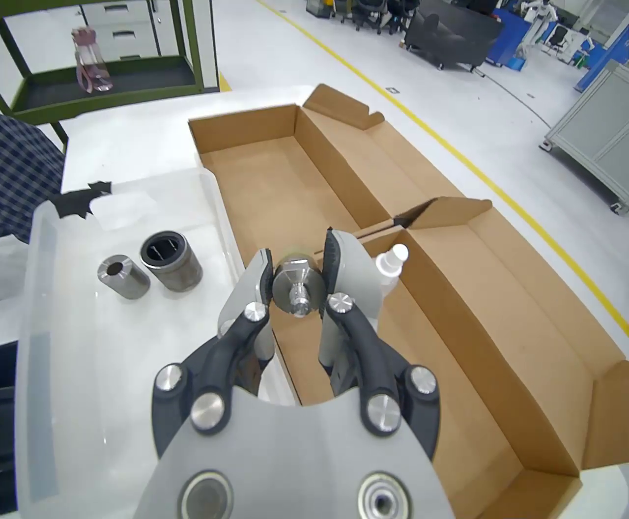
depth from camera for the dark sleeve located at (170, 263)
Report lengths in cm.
25.5
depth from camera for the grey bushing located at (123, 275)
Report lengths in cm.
26.2
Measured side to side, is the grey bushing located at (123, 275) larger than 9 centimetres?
No.
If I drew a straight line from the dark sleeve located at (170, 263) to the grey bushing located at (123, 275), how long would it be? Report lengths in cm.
6.4
